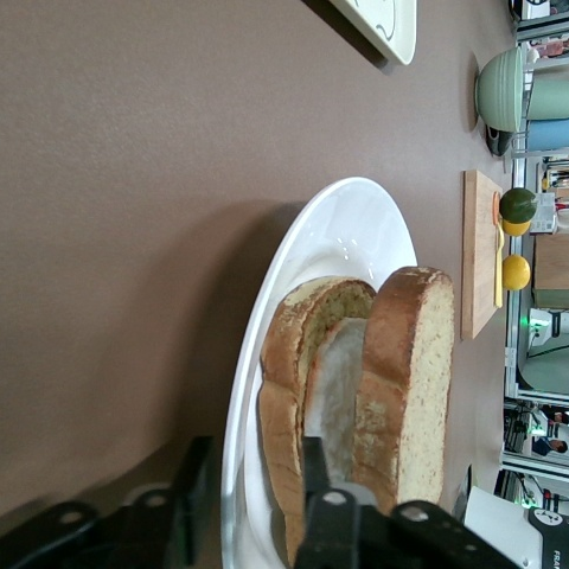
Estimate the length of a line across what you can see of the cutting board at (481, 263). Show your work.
Real size ≈ 23.5 cm
Edges: (480, 330), (483, 175)
Size in pixels = √((483 − 480)² + (330 − 175)²) = 155 px
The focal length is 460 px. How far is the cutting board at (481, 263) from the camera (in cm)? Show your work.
Depth = focal length × real size / size in pixels = 460 × 23.5 / 155 = 69.7 cm
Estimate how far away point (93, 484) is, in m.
0.133
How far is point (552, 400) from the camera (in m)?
1.799
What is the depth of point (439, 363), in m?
0.221
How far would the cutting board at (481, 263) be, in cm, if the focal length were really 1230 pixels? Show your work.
Depth = focal length × real size / size in pixels = 1230 × 23.5 / 155 = 186.5 cm
